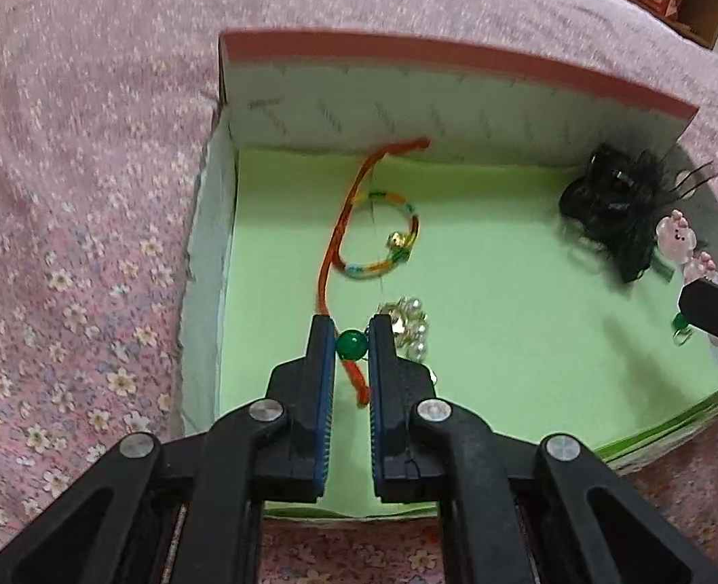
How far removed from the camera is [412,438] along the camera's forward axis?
81mm

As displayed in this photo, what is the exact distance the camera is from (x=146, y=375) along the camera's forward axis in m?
0.142

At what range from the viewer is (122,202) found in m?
0.182

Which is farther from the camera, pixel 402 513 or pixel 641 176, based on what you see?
pixel 641 176

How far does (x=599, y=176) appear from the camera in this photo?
0.649ft

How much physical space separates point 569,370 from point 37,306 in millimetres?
234

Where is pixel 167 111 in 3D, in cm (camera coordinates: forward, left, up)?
(23.6, 12.8, 11.5)

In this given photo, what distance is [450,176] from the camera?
0.204 metres

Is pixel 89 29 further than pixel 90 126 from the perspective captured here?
Yes

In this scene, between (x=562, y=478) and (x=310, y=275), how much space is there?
13.6 cm

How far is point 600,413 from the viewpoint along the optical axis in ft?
0.517

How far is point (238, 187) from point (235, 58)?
0.228 feet

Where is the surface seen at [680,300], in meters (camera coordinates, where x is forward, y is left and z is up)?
(0.135, -0.132, -0.009)

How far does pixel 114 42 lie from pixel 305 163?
0.841 ft

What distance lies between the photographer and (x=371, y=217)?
0.654ft

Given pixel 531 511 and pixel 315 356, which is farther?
pixel 315 356

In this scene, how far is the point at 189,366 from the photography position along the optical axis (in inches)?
4.37

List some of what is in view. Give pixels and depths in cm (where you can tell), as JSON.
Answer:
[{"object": "multicoloured bracelet", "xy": [395, 242]}, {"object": "pink floral bedspread", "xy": [16, 202], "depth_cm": 16.7}, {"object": "orange cord", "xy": [340, 229]}, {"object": "open box", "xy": [464, 59], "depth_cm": 15.6}, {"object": "green bead earring", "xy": [353, 345], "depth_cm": 12.5}]
